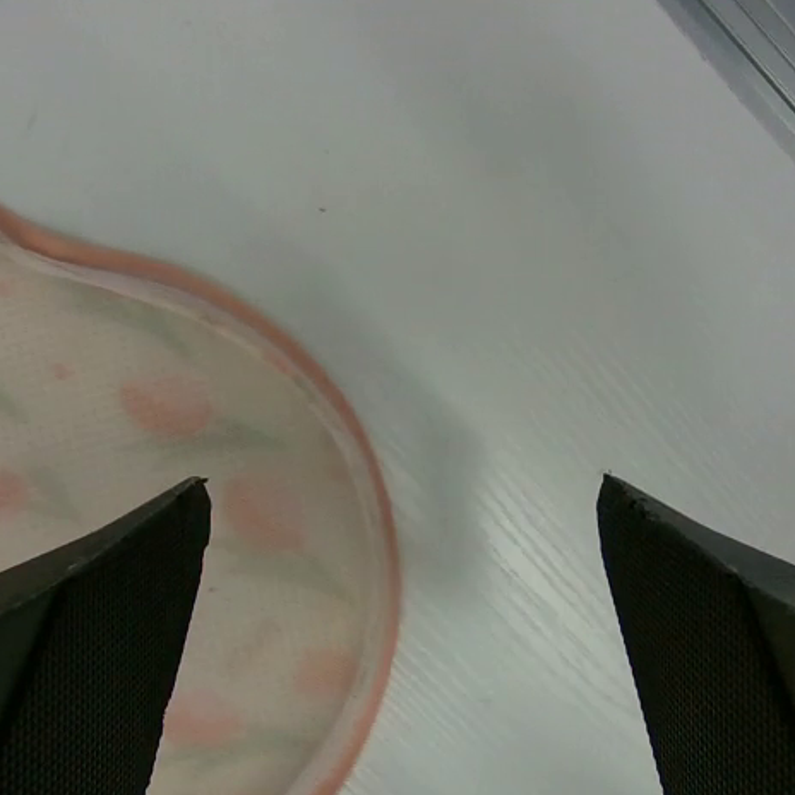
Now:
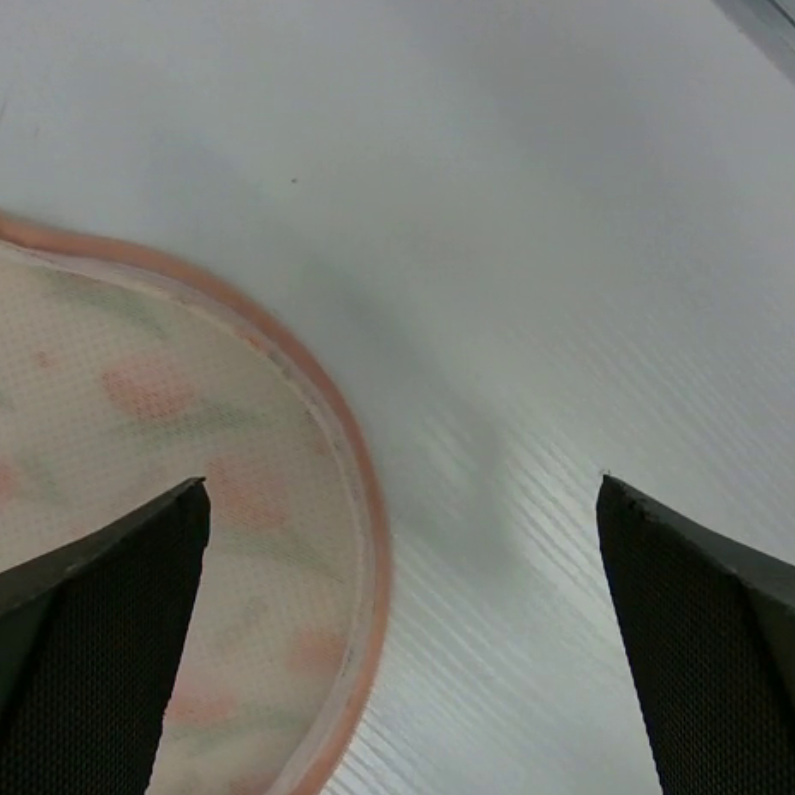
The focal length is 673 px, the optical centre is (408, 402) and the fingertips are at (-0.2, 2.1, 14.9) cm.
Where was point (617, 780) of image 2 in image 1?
out of view
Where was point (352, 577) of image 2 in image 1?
[364, 601]
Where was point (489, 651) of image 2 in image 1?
[491, 676]
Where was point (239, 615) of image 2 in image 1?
[250, 635]
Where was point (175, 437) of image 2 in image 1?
[193, 455]
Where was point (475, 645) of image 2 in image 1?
[478, 669]
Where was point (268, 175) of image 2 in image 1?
[276, 200]
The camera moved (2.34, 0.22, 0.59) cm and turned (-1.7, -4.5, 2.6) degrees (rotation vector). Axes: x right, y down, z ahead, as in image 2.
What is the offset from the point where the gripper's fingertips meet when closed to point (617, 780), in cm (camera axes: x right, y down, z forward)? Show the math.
Match in image 1: out of view, so can't triangulate
Estimated depth ≈ 21.7 cm
Right of the camera ≈ 6.9 cm
Down from the camera ≈ 12.4 cm
From the fingertips = (right, down, depth) - fingertips = (6.9, 12.4, 21.7) - (-0.2, 2.1, 14.9) = (7.1, 10.3, 6.8) cm
Would the fingertips close on that exact spot? no
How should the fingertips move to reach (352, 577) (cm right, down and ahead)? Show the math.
Match in image 1: (364, 601)
Lens distortion: small
Corrected for the turn = (364, 601) rotated by (1.7, 4.5, -2.6) degrees = (426, 580)
Disparity in x = 426 - 352 = 74 px
Pixels from centre = 426 - 408 = 18 px
Depth = (focal length * move right - pixels from centre * move ahead) / disparity = (673 * 2.34 - 18 * 0.59) / 74 = (1574.82 - 10.62) / 74 = 1564.2 / 74 = 21.1 cm
Right of the camera = (x - centre x) * depth / focal length = (352 - 408) * 21.1 / 673 = -1.8 cm
Down from the camera = (y - centre y) * depth / focal length = (577 - 402) * 21.1 / 673 = 5.5 cm
From the fingertips = (right, down, depth) - fingertips = (-1.8, 5.5, 21.1) - (-0.2, 2.1, 14.9) = (-1.6, 3.4, 6.2) cm
Would the fingertips close on that exact spot? no
